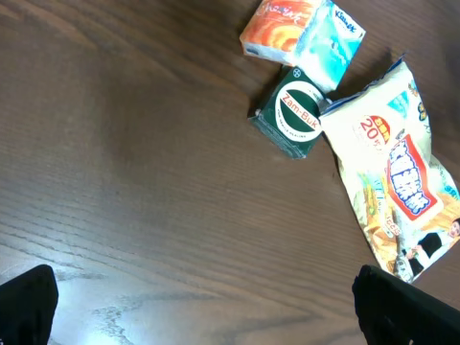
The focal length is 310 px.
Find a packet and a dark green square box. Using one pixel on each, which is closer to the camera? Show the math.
Packet: at (414, 218), depth ≈ 32.2 cm
Dark green square box: at (287, 116), depth ≈ 28.3 cm
Depths: 28.3 < 32.2
Answer: dark green square box
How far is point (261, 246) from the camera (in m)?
0.303
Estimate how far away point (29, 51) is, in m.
0.247
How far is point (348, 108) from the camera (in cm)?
29.2
